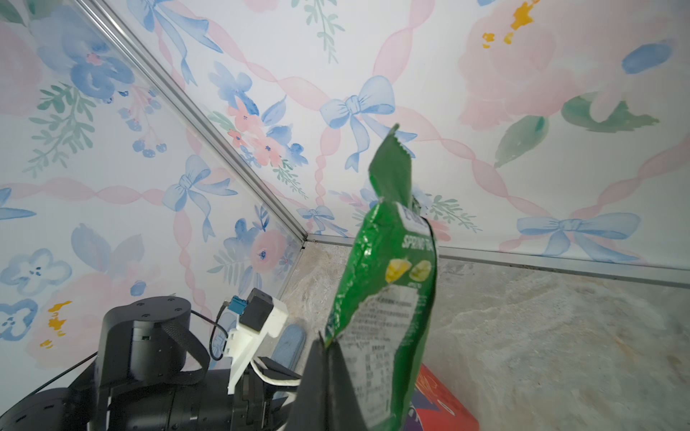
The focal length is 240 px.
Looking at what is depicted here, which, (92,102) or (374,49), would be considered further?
(92,102)

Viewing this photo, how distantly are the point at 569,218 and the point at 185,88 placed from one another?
81.0cm

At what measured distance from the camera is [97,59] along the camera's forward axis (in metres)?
0.481

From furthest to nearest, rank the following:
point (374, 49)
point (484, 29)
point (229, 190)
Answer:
1. point (229, 190)
2. point (374, 49)
3. point (484, 29)

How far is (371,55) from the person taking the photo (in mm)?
347

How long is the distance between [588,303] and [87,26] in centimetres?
102.1

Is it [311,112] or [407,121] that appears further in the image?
[311,112]

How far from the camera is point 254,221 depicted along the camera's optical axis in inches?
30.05

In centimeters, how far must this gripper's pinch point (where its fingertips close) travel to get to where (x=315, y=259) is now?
69.2

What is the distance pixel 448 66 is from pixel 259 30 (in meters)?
0.296

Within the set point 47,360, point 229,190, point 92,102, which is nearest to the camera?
point 47,360

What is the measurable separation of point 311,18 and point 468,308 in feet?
1.804

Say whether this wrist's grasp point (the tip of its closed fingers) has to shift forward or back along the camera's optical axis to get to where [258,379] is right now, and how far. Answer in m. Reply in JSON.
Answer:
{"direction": "back", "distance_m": 0.023}

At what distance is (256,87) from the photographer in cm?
48.1

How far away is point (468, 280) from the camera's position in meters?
0.511

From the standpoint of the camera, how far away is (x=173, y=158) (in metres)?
0.586

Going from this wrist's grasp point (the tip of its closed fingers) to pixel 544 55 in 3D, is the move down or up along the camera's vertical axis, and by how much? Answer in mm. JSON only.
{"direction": "up", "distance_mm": 219}

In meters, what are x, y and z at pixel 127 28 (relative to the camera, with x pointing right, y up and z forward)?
(-0.411, 0.366, 0.503)

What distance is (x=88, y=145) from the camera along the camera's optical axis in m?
0.470

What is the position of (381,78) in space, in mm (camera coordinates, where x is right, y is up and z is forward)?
(83, 196, 365)

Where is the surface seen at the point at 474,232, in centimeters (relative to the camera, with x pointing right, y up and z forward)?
(31.9, -3.3, 52.1)

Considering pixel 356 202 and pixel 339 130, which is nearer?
pixel 339 130

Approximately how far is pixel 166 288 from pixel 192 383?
39.7 centimetres

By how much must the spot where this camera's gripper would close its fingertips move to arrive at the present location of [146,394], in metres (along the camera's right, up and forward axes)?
(-0.174, -0.112, 0.140)

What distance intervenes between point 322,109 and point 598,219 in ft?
1.591

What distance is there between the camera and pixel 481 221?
1.608ft

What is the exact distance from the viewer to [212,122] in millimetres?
627
